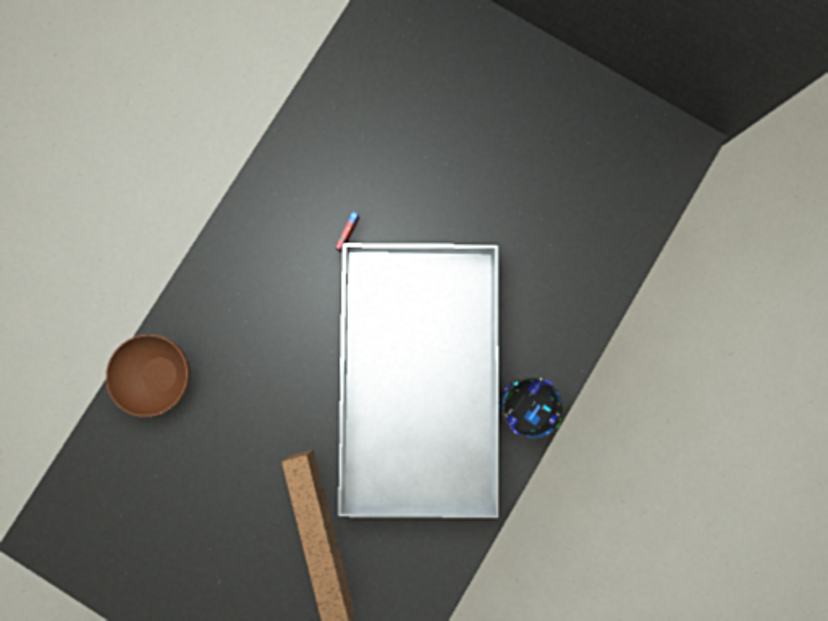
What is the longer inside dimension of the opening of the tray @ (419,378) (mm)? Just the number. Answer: 333
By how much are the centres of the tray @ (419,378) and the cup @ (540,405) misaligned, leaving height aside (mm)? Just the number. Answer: 145
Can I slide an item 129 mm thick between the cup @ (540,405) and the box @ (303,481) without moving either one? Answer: Yes
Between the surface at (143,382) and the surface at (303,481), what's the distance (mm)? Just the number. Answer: 258
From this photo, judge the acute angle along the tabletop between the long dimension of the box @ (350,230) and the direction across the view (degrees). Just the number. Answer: 64
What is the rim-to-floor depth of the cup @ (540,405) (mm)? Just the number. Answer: 51
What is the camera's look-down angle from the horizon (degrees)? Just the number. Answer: 85
